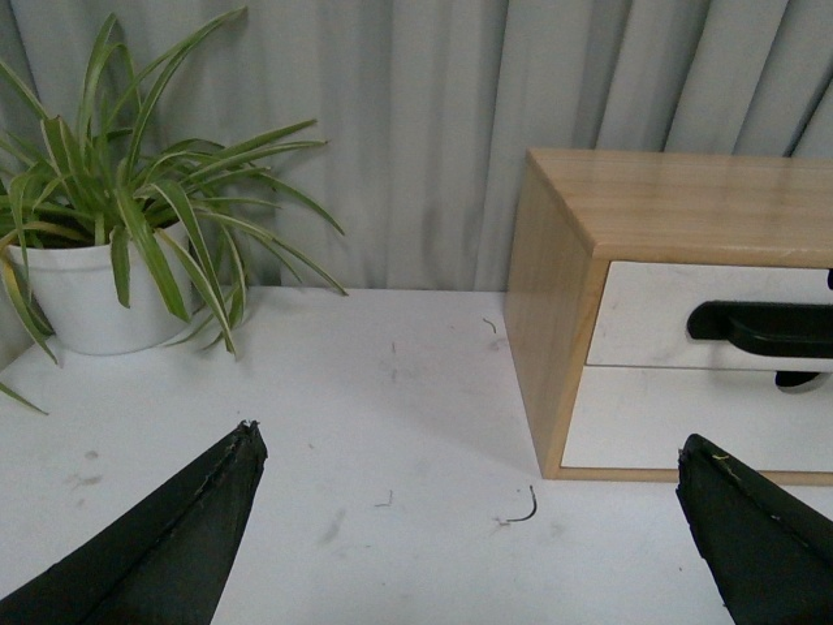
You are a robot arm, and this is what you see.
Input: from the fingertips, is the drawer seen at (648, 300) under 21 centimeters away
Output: No
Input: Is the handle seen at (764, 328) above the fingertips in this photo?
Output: Yes
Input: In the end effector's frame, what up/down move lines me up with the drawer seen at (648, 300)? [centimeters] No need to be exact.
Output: Down by 9 centimeters
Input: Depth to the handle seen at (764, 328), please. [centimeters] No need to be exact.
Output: ~32 centimeters
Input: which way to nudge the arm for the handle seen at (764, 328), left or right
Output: Right
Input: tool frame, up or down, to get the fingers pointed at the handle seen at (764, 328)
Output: Down
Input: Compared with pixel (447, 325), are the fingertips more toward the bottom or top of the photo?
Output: Bottom
